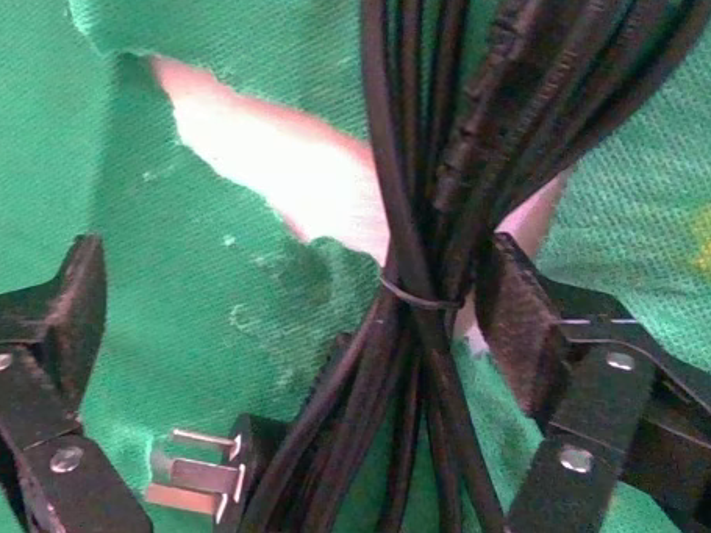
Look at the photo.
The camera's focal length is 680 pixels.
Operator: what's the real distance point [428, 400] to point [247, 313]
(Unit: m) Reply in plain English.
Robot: ~0.051 metres
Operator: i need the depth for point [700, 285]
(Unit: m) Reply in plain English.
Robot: Depth: 0.158 metres.
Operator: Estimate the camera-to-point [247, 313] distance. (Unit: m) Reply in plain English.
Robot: Estimated at 0.180 metres.
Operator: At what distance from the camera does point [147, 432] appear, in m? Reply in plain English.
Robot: Roughly 0.197 metres.
